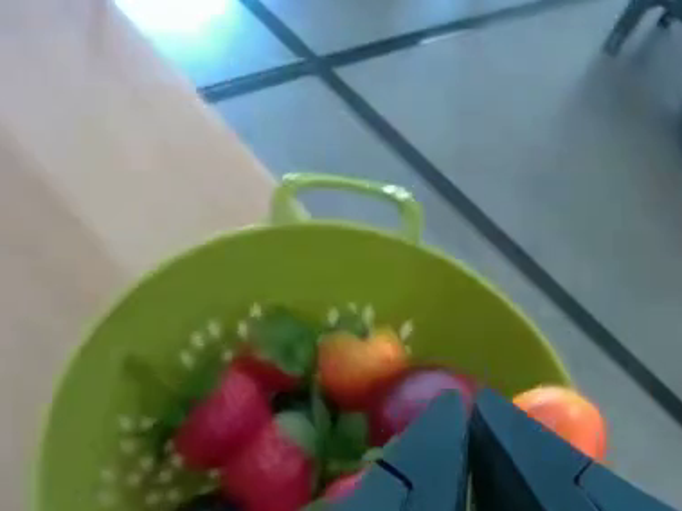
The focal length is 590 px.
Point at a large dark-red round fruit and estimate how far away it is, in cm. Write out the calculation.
Position in the image: (420, 385)
Edge pixels: (369, 418), (467, 378)
Size in the image = √((467 - 369)² + (418 - 378)²) = 106 px
Actual size ≈ 3.3 cm
Distance = focal length × actual size / size in the image = 590 × 3.3 / 106 = 18.4 cm
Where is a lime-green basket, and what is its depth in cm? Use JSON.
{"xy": [324, 268], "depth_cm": 20.4}
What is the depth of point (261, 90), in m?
1.802
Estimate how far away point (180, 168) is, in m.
0.280
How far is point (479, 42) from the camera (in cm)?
234.2
